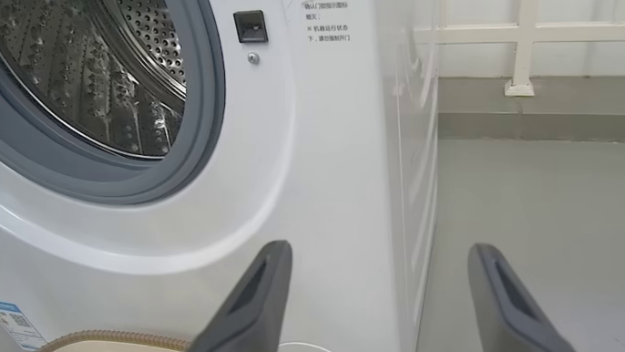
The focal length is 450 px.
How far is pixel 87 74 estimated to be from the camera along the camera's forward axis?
23.38 inches

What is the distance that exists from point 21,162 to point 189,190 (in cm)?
18.6

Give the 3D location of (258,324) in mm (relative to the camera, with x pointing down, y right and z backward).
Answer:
(25, -9, -78)

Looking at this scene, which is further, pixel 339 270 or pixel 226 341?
pixel 339 270

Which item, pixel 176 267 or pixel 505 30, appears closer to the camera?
pixel 176 267

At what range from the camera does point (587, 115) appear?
3.168 ft

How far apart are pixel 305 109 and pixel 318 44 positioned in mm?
50

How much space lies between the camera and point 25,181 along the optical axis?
495mm

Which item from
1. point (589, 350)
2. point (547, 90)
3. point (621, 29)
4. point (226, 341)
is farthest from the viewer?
point (547, 90)

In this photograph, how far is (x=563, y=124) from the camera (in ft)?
3.249

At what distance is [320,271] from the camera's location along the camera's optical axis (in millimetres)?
413

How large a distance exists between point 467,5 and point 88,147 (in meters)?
0.889

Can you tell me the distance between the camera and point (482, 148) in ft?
3.421

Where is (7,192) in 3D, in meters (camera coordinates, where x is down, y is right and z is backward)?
(0.018, -0.324, -0.512)

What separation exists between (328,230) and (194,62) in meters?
0.168

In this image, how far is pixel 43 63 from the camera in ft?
1.791

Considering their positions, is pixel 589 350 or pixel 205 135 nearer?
pixel 205 135

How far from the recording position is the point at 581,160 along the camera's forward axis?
36.51 inches

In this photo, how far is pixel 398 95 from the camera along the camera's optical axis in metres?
0.348

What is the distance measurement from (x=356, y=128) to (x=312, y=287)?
0.180 m

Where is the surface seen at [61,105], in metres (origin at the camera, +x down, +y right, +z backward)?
(-0.080, -0.284, -0.544)

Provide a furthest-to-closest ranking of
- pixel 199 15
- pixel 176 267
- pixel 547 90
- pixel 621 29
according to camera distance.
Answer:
pixel 547 90, pixel 621 29, pixel 176 267, pixel 199 15

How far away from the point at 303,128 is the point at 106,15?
0.464 metres
